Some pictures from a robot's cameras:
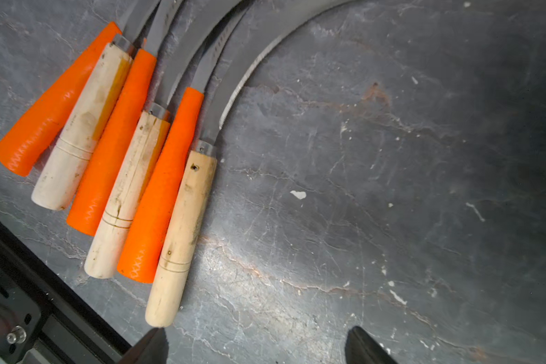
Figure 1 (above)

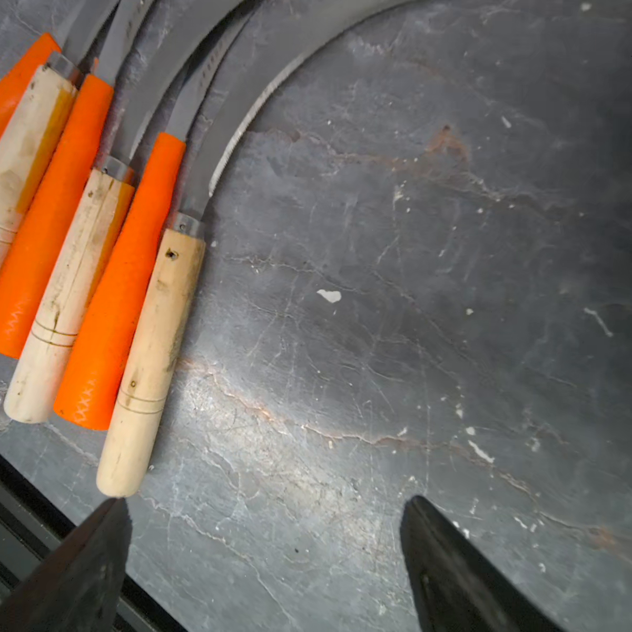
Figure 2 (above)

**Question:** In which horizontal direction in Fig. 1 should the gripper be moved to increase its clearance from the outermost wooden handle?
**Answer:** right

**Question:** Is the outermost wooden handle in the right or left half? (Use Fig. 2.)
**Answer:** left

